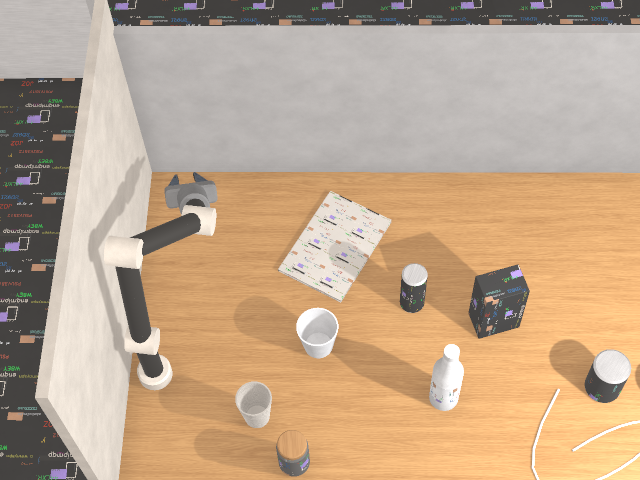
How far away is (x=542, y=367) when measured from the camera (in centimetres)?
240.6

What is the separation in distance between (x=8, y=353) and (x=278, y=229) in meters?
1.127

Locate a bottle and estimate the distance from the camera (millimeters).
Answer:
(446, 379), 2235 millimeters

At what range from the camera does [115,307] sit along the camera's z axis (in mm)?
2275

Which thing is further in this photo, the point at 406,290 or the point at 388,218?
the point at 388,218

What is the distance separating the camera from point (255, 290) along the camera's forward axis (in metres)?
2.512

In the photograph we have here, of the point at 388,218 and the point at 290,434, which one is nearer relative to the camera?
the point at 290,434

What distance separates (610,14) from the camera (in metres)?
3.855

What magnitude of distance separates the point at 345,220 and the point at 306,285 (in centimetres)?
17.9

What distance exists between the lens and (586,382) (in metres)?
2.360

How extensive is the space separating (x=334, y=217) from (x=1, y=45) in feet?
5.182

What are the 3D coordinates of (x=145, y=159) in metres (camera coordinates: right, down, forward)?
(-0.390, -0.180, 2.589)

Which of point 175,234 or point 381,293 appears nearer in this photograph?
point 175,234

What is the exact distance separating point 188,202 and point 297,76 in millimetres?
343

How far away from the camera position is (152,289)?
8.269 ft

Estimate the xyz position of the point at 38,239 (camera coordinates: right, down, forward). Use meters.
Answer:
(-0.848, -0.002, 3.487)

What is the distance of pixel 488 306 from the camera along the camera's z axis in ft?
7.578

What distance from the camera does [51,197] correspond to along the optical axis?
3560mm
